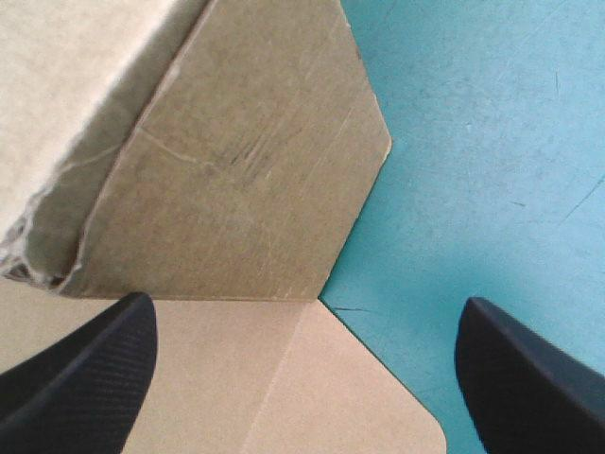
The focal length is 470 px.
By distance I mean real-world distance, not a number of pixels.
Length of the straight line joining pixel <587, 325> and pixel <18, 344>?

Looks like 35.9 centimeters.

Estimate how far from the lens pixel <600, 289> is.

Estimated at 22.6 centimeters.

What is the depth value of pixel <122, 133>?

Estimated at 9.1 centimeters.

How distant is pixel <242, 415> from pixel <383, 374>?

My estimate is 8.8 centimeters.

distance from camera to pixel <242, 415>?

I'd say 27.5 centimeters.

